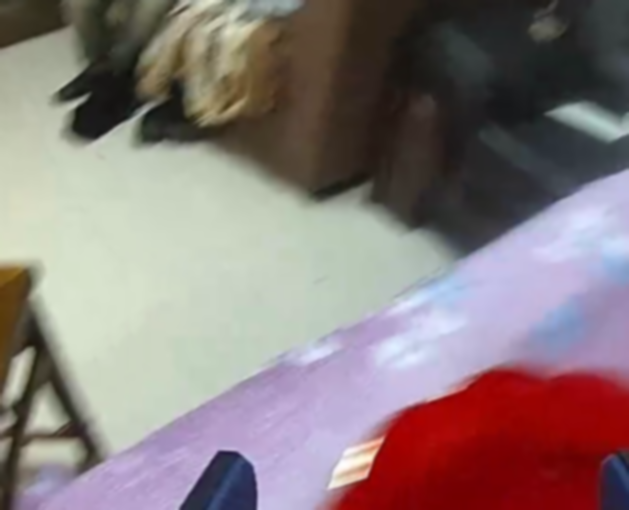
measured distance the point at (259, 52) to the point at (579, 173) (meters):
0.86
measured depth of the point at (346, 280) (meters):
1.38
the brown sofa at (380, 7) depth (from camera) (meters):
1.21
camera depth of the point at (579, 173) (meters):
1.12
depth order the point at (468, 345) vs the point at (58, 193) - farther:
point at (58, 193)
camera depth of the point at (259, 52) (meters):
1.45
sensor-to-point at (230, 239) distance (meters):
1.45
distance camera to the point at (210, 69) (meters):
1.59
